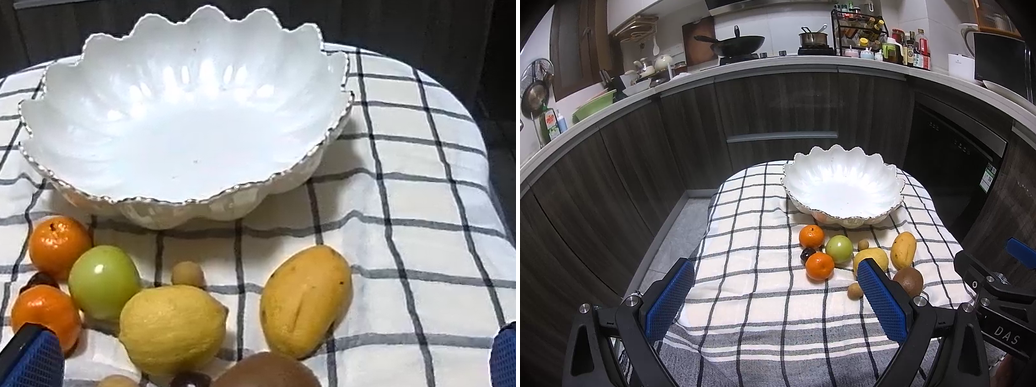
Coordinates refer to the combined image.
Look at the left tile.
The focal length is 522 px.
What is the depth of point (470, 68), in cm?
105.6
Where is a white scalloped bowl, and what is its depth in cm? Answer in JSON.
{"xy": [185, 126], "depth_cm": 48.9}
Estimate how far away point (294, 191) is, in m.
0.42
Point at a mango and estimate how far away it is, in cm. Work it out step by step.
Pixel: (304, 300)
Endpoints: (271, 275), (335, 325)
Span in pixels = sqrt((335 - 271)**2 + (325 - 275)**2) = 81 px
Physical span ~ 5.0 cm
Distance from the camera = focal length * physical span / span in pixels = 522 * 5.0 / 81 = 32.2 cm
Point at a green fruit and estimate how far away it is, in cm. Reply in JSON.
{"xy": [105, 281], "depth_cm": 31.3}
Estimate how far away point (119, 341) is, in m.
0.32
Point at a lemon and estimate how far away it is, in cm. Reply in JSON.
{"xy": [172, 330], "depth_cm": 28.0}
